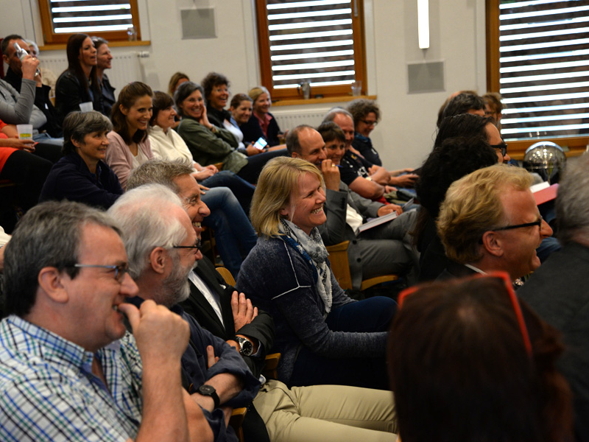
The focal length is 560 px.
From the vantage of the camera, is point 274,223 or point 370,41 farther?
point 370,41

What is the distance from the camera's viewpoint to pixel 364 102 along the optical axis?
534 centimetres

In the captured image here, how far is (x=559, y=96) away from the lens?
24.2ft

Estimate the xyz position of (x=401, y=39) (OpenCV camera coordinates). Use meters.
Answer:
(1.31, -2.22, 6.88)

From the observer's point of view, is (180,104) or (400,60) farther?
(400,60)

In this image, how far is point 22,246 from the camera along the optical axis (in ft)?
3.52

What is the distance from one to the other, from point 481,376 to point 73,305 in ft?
2.49

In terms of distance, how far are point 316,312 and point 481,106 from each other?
2085 millimetres

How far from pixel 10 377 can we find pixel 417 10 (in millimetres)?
6755

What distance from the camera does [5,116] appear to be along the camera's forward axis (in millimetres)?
3876

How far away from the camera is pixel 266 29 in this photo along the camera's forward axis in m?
7.10

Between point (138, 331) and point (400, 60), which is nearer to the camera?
point (138, 331)

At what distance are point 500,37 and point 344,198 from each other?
5242 millimetres

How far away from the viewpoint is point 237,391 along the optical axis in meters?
1.56

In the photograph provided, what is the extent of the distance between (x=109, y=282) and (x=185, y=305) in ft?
2.28

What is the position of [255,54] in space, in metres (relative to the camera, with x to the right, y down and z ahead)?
(-0.48, -2.05, 6.92)

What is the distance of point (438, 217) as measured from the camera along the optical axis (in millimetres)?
1992

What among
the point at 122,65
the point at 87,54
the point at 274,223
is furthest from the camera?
the point at 122,65

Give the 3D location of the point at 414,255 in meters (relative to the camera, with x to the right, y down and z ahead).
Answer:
(0.68, 0.20, 3.22)

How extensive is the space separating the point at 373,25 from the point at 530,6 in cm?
205

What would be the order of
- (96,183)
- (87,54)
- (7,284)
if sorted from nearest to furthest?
(7,284)
(96,183)
(87,54)

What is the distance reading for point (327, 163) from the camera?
3280 mm

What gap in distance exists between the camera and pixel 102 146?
3.20 m
